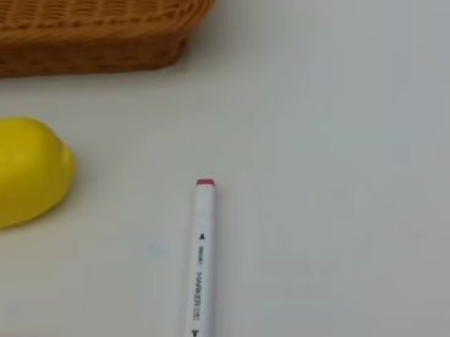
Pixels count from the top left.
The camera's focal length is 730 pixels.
- If you're looking at the marker at (198, 293) in the image and want to look at the lemon at (5, 172) next, which way do you shift your gaze, right or left? Answer in JSON.
- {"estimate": "left"}
- Assuming the lens faces south, is the marker at (198, 293) west or east of the lemon at (5, 172)? Answer in JSON.
- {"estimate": "west"}
- If the gripper ignored the item closer to the image's bottom edge, which of the lemon at (5, 172) or the marker at (198, 293) would it pick? Answer in JSON.
- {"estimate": "the lemon"}
